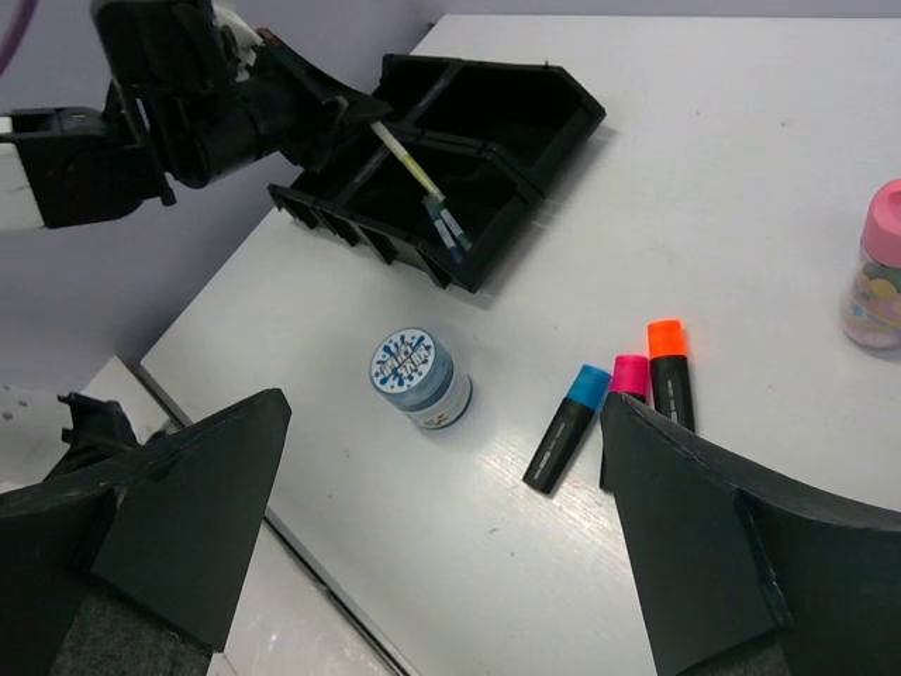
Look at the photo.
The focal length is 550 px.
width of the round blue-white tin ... 0.06 m.
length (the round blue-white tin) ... 0.09 m.
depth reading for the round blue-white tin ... 0.43 m.
